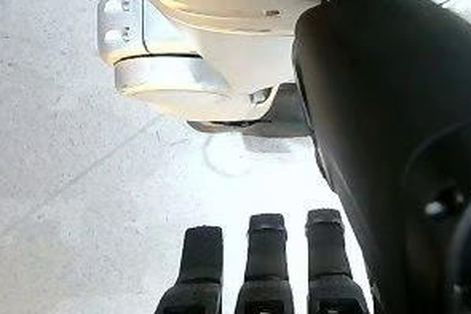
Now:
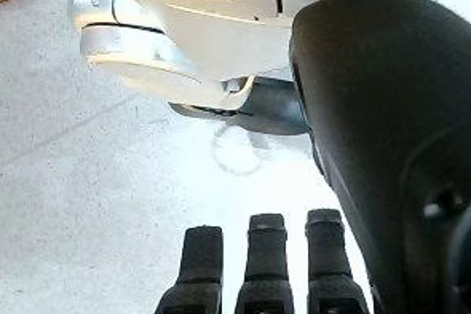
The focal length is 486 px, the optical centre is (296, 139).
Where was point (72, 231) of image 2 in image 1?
[115, 261]
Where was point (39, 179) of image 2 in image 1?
[75, 215]
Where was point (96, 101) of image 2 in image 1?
[118, 131]
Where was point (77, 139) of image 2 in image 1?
[105, 171]
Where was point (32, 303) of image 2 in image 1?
out of view
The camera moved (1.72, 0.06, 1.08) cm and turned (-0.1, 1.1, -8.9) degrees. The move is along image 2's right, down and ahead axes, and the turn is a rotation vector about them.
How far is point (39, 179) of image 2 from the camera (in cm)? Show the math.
In image 1: (75, 215)
Lens distortion: small
Without the rotation = (75, 215) rotated by (0.1, -1.1, 8.9) degrees = (55, 179)
Disparity in x = 55 - 39 = 16 px
Pixels from centre = 55 - 296 = -241 px
Depth = (focal length * move right - pixels from centre * move ahead) / disparity = (486 * 1.72 - (-241) * 1.08) / 16 = (835.92 - (-260.28)) / 16 = 1096.2 / 16 = 68.5 cm
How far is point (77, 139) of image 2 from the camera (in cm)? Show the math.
In image 1: (105, 171)
Lens distortion: small
Without the rotation = (105, 171) rotated by (0.1, -1.1, 8.9) degrees = (92, 140)
Disparity in x = 92 - 77 = 15 px
Pixels from centre = 92 - 296 = -204 px
Depth = (focal length * move right - pixels from centre * move ahead) / disparity = (486 * 1.72 - (-204) * 1.08) / 15 = (835.92 - (-220.32)) / 15 = 1056.24 / 15 = 70.4 cm
